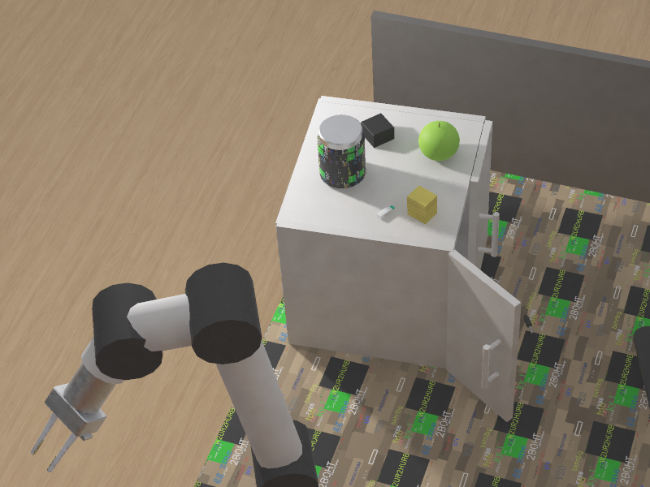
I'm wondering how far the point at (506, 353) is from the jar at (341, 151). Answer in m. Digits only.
0.43
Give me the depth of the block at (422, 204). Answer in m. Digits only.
2.50
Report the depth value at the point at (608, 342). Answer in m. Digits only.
2.74
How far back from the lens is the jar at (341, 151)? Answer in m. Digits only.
2.52
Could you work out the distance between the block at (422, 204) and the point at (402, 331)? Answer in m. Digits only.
0.28
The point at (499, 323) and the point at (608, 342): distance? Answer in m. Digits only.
0.36
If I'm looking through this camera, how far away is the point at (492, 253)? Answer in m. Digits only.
2.75
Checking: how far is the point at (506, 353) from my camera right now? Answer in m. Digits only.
2.50
